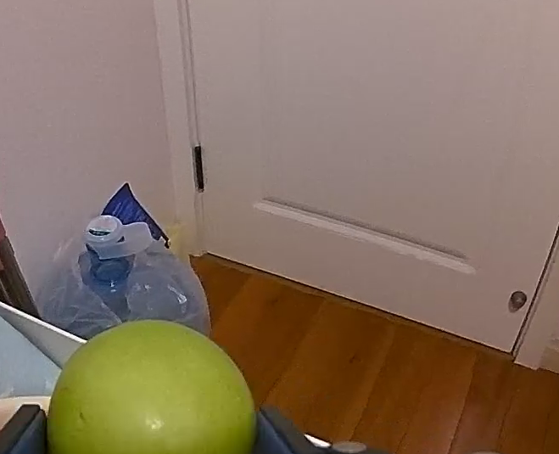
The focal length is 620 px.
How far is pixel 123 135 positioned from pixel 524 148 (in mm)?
757

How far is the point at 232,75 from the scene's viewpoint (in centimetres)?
122.9

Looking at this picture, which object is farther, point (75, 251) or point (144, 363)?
point (75, 251)

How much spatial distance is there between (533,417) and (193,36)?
103.8 centimetres

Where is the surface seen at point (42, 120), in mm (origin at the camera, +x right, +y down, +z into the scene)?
(-383, -181, 981)

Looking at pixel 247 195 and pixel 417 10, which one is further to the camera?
pixel 247 195

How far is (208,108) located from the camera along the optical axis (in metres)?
1.298

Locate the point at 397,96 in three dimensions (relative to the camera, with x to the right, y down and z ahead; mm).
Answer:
(217, -233, 1115)

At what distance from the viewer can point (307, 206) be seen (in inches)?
53.13

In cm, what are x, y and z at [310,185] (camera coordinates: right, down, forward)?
(6.6, -8.6, 131.2)

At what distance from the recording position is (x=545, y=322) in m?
1.242

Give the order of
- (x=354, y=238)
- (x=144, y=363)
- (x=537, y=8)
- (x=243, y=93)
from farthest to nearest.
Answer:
(x=354, y=238) > (x=243, y=93) > (x=537, y=8) > (x=144, y=363)

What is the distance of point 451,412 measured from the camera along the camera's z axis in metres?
1.227

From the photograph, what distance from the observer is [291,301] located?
4.761ft

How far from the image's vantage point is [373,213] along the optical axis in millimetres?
1288

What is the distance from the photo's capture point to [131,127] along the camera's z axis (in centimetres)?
122.6

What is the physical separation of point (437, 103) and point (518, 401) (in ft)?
2.093

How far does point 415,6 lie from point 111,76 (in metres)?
0.560

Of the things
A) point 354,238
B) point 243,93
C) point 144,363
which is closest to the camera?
point 144,363

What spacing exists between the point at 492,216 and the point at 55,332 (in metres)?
1.022

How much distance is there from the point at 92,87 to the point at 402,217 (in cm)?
64.7

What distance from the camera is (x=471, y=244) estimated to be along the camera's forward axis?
122.7cm
